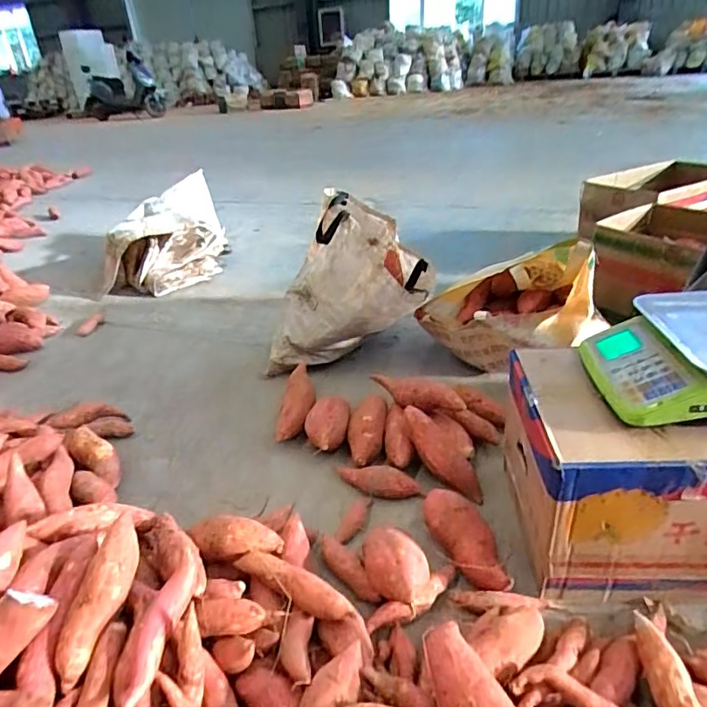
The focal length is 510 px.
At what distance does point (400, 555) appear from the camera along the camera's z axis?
0.731 metres

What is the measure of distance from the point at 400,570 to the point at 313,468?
364mm

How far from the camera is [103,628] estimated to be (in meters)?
0.628

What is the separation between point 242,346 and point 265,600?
0.878 metres

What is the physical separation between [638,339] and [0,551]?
0.940 metres

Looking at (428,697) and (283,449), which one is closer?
(428,697)

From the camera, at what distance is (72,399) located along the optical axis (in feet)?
4.800

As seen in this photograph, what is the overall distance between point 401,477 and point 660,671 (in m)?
0.464

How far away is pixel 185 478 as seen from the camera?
3.565 feet

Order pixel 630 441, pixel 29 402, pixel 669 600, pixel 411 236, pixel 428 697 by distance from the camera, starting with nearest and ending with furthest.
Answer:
pixel 428 697 < pixel 630 441 < pixel 669 600 < pixel 29 402 < pixel 411 236

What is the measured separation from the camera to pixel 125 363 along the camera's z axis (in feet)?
5.001

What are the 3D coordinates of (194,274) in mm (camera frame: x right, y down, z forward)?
(-611, -303, 1944)

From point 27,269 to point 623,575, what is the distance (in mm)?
2596

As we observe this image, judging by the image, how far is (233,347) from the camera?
1506mm

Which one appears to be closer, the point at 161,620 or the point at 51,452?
the point at 161,620

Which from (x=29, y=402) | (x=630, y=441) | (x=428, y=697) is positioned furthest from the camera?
(x=29, y=402)

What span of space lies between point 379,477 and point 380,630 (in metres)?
0.281

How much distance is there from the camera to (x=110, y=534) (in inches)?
27.73

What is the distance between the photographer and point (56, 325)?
1.764 metres

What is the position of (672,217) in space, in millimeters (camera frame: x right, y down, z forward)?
(886, -378, 1447)

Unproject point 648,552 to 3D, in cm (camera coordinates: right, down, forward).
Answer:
(40.1, 27.0, 70.8)

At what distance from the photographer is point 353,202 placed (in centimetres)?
142.7

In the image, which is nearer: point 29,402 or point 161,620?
point 161,620
